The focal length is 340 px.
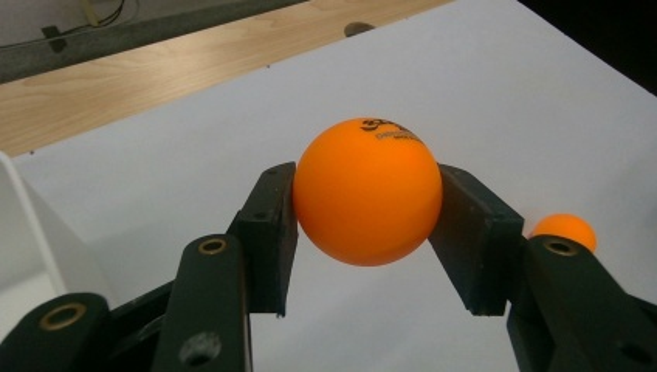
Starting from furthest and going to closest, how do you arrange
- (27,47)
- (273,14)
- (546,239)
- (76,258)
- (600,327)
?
(27,47)
(273,14)
(76,258)
(546,239)
(600,327)

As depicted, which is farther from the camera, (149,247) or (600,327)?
(149,247)

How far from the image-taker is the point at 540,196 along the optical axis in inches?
11.94

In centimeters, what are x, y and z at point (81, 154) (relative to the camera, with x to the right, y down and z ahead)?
(-18.5, -2.3, 25.0)

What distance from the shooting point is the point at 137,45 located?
4.220 feet

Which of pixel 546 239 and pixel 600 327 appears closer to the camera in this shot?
pixel 600 327

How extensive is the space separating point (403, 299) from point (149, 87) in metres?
0.29

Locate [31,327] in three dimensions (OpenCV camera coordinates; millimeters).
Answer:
(-46, 22, 52)

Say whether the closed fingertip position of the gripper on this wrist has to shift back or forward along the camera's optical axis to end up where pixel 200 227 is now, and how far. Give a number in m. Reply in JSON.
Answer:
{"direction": "forward", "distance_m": 0.124}

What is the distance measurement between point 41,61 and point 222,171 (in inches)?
54.15

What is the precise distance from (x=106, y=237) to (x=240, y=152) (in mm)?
112

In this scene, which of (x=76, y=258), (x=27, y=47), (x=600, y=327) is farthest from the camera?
(x=27, y=47)

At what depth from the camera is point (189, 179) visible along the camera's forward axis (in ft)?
0.83

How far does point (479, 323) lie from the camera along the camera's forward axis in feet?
0.76

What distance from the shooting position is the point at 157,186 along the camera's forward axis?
0.810ft

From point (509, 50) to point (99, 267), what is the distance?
0.48 metres

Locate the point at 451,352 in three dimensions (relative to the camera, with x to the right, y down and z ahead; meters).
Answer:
(0.082, 0.110, 0.219)

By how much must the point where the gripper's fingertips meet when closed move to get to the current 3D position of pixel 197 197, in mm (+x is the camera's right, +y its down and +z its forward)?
(-106, 2, 135)

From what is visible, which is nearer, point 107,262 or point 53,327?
point 53,327

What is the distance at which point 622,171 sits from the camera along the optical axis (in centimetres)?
33.7

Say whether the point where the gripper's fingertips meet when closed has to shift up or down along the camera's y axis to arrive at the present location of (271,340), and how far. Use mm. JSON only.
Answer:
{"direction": "down", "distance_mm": 89}

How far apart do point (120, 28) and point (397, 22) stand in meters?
1.35

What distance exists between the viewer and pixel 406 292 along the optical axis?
9.29 inches

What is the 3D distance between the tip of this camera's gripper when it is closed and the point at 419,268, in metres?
0.16

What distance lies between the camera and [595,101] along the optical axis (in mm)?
390

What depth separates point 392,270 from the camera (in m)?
0.24
